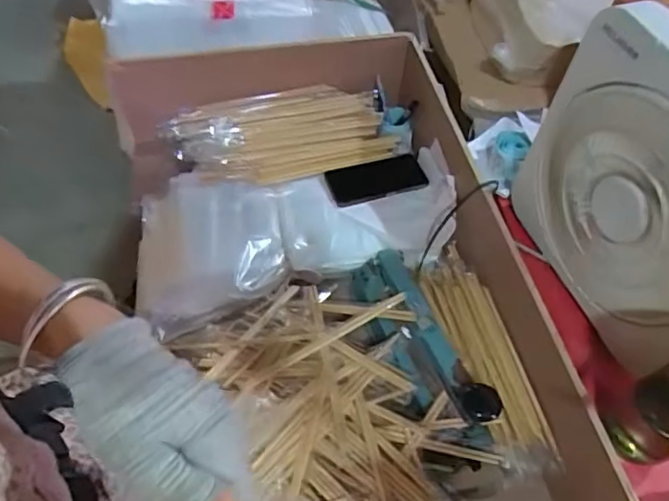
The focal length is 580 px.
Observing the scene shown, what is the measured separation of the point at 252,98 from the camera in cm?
101.9

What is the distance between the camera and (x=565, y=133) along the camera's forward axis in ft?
2.331

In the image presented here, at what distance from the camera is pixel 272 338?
81.8 centimetres

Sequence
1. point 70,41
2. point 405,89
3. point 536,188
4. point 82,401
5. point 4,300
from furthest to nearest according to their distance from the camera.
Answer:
point 70,41 > point 405,89 > point 536,188 > point 4,300 > point 82,401

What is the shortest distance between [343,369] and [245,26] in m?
0.922

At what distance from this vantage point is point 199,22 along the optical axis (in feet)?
4.029

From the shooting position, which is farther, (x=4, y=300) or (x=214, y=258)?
(x=214, y=258)

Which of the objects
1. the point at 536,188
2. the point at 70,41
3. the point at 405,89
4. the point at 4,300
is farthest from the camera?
the point at 70,41

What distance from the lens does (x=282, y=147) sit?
100.9 cm

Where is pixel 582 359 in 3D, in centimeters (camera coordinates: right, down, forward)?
(32.5, 14.2, 74.6)

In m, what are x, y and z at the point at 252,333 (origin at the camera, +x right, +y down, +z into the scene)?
(-0.116, 0.117, 0.834)

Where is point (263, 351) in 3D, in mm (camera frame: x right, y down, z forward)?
(-97, 140, 815)

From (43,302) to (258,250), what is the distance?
57.5cm

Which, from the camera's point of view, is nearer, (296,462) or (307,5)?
(296,462)

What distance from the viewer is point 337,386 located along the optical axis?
0.744 metres

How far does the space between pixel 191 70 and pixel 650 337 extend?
0.794m

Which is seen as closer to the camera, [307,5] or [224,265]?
[224,265]

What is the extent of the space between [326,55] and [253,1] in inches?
16.88

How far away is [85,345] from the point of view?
291mm

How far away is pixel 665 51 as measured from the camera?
0.548 metres

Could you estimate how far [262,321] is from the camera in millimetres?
843

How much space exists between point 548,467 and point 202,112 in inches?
30.45

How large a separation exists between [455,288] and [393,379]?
0.187m
